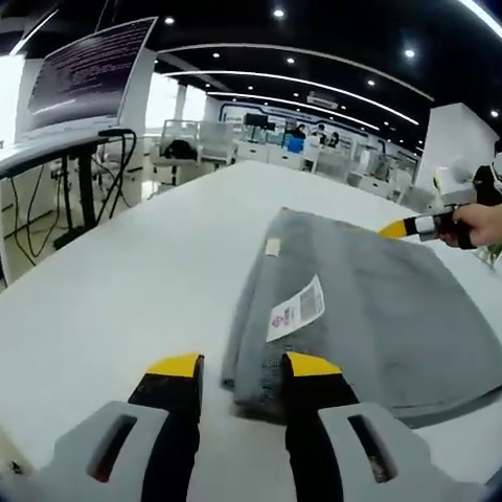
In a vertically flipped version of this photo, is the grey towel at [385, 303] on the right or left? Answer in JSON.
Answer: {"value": "right"}
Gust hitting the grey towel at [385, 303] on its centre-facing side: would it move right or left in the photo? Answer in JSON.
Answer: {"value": "right"}
